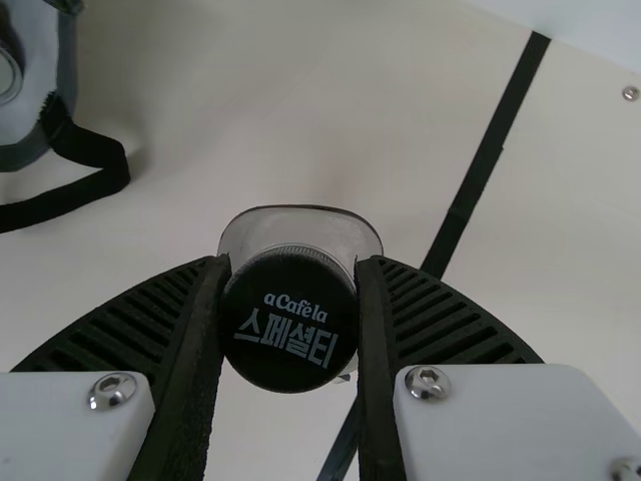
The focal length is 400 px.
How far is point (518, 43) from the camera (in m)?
0.35
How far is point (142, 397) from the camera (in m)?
0.06
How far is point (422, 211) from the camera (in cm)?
32.9
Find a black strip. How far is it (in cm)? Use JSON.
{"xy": [491, 147], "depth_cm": 33.6}
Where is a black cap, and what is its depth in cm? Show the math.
Position in the image: (290, 310)
Edges: (289, 246), (289, 392)
Size in the image = 392 − 246 = 146 px
Actual size ≈ 3.7 cm
Depth = focal length × actual size ÷ size in the image = 400 × 3.7 ÷ 146 = 10.1 cm
